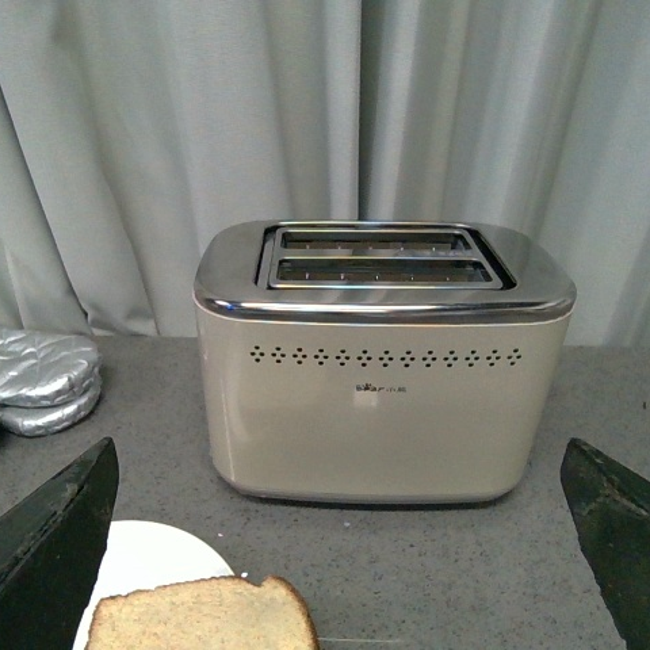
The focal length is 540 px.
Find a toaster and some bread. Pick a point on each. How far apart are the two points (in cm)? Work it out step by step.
Toaster: pixel (379, 355), depth ≈ 33.4 cm
Bread: pixel (228, 612), depth ≈ 31.2 cm
Difference in the image plane ≈ 17.5 cm
Depth difference = 33.4 − 31.2 = 2.2 cm
Total distance = √(difference in the image plane² + depth difference²) = √(17.5² + 2.2²) = 17.6 cm
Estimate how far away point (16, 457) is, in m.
0.467
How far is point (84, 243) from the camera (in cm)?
55.9
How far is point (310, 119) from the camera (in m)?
0.526
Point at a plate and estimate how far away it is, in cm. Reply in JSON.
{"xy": [150, 554], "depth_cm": 36.7}
